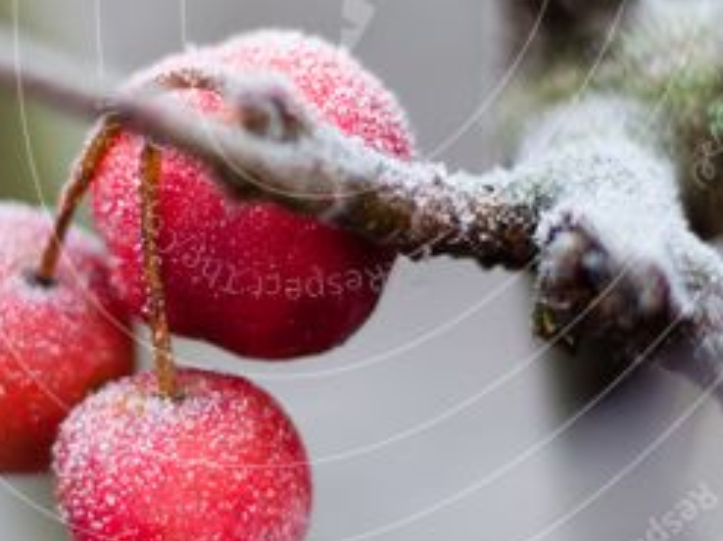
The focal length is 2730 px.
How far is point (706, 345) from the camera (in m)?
0.132
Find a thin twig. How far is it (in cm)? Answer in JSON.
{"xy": [224, 145], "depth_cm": 12.0}
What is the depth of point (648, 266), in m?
0.127
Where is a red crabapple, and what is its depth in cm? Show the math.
Position in the image: (254, 242)
Endpoints: (218, 342), (304, 33)
Span in pixels = sqrt((304 - 218)^2 + (342 - 33)^2) = 321 px
Actual span ≈ 1.6 cm
Depth = focal length * actual span / span in pixels = 2730 * 1.6 / 321 = 13.6 cm
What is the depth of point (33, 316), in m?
0.145
